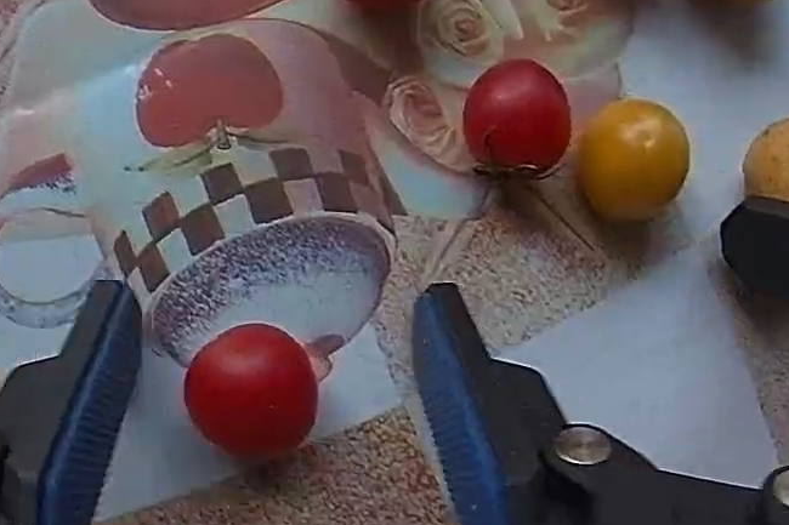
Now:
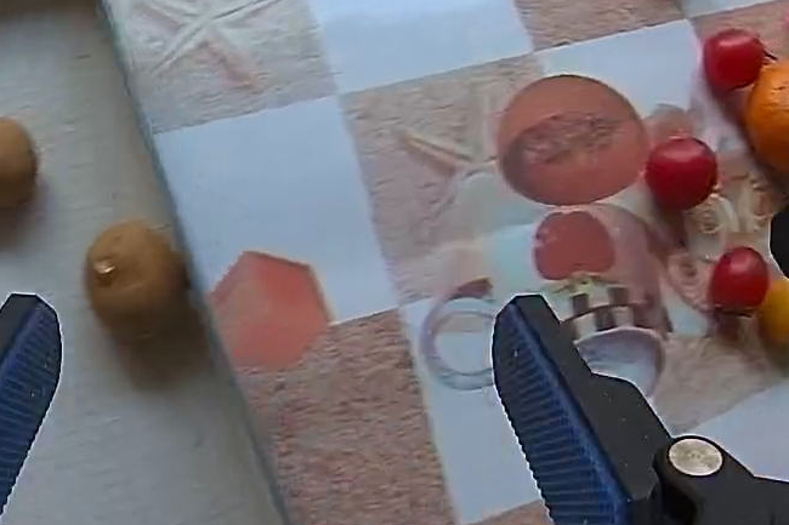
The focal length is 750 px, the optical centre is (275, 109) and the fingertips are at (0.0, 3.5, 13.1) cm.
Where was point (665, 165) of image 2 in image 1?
out of view
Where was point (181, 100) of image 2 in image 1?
out of view
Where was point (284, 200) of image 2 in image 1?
out of view
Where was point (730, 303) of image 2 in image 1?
[504, 158]
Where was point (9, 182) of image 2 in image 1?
out of view
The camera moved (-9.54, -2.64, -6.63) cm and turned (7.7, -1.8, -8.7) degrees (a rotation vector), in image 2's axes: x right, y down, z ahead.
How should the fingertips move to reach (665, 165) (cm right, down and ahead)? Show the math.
In image 1: out of view, so can't triangulate
Depth ≈ 19.7 cm
Right of the camera ≈ 11.3 cm
Down from the camera ≈ 1.6 cm
Offset = (right, down, depth) - fingertips = (11.3, 1.6, 19.7) - (0.0, 3.5, 13.1) = (11.3, -1.9, 6.6) cm
Between the fingers? no
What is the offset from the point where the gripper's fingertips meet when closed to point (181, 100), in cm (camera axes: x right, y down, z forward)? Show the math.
In image 1: out of view, so can't triangulate
Depth ≈ 21.7 cm
Right of the camera = (x - centre x) · depth / focal length = (181 - 275) · 21.7 / 750 = -2.7 cm
Down from the camera = (y - centre y) · depth / focal length = (100 - 109) · 21.7 / 750 = -0.3 cm
Offset = (right, down, depth) - fingertips = (-2.7, -0.3, 21.7) - (0.0, 3.5, 13.1) = (-2.7, -3.8, 8.6) cm
Between the fingers? no
